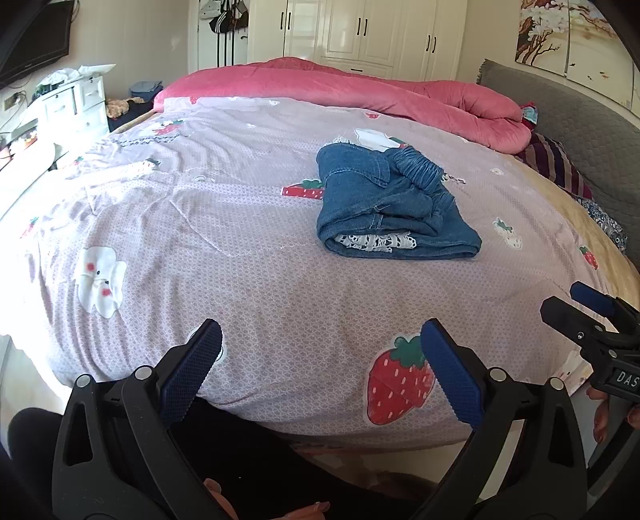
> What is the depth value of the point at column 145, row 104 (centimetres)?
Maybe 122 cm.
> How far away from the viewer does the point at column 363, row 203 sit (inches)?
Depth: 8 in.
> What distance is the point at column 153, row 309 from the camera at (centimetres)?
About 17 cm from the camera.
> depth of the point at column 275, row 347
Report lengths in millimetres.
166 mm.
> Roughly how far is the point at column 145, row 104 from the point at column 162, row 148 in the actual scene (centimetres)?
It comes to 156 cm.
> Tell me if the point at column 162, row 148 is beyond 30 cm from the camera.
Yes
